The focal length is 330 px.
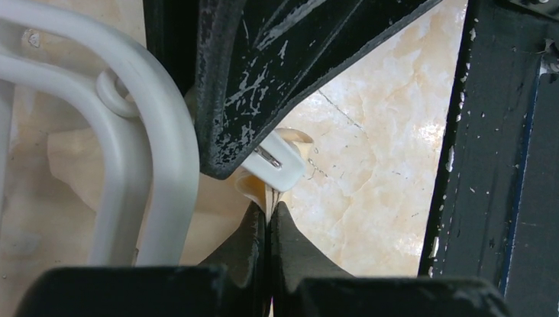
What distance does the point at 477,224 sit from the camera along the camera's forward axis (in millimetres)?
242

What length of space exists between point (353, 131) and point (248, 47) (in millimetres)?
165

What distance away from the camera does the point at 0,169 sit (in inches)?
3.30

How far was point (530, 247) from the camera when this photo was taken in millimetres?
250

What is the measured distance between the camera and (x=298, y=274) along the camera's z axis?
0.072 m

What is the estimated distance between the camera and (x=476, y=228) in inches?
9.53

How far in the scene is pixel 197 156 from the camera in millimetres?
73

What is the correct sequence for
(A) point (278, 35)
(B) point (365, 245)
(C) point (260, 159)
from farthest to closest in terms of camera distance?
1. (B) point (365, 245)
2. (C) point (260, 159)
3. (A) point (278, 35)

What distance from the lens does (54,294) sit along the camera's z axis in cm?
3.3

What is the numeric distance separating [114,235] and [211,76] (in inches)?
1.59

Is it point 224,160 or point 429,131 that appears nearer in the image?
point 224,160

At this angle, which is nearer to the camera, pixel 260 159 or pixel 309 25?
pixel 309 25

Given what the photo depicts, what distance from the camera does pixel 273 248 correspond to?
9.2 cm

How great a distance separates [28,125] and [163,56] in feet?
0.477

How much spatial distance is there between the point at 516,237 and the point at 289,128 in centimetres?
19.1

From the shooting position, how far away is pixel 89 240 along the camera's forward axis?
0.177 meters

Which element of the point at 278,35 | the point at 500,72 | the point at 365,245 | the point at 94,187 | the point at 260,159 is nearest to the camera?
the point at 278,35

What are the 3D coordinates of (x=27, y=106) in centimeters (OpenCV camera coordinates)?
(-13.6, -2.8, 17.2)

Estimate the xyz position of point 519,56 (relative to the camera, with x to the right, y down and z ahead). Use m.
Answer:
(0.182, -0.078, 0.256)

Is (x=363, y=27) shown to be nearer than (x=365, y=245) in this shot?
Yes

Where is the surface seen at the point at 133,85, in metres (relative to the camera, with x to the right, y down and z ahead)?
(-0.029, -0.015, 0.065)

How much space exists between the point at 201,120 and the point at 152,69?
14mm

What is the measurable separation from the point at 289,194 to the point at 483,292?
174 millimetres
